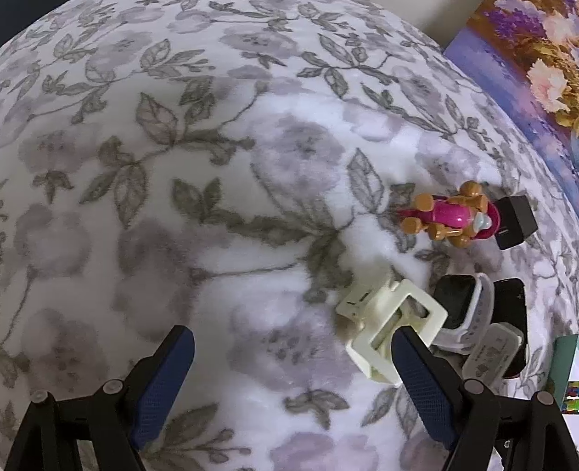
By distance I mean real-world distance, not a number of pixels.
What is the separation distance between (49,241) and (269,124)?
0.530ft

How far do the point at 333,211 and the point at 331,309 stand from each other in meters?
0.06

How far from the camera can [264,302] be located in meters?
0.14

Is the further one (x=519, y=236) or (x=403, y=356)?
(x=519, y=236)

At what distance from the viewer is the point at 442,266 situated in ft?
0.58

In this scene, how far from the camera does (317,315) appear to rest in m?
0.15

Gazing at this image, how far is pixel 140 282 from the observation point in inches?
5.13

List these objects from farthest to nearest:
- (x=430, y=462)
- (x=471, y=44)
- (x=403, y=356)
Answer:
(x=471, y=44)
(x=430, y=462)
(x=403, y=356)

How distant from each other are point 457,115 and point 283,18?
220mm

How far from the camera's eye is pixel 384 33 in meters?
0.29

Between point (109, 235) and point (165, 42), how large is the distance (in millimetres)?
191

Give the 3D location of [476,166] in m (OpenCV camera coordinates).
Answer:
(0.171, -0.066, 0.213)

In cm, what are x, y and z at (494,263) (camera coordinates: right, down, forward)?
(17.5, 2.1, 19.4)

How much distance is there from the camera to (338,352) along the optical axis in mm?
142

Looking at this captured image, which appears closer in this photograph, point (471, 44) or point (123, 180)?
point (123, 180)

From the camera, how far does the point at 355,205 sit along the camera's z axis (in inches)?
6.93

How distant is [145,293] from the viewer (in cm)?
12.9

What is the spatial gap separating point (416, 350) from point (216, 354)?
9.3cm

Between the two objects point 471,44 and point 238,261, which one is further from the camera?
point 471,44

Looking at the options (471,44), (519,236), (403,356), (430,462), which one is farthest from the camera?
(471,44)

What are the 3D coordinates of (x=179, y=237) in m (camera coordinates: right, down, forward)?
(-0.059, 0.001, 0.143)

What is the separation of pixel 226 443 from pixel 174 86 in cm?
22.9

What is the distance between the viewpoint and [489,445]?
41 mm
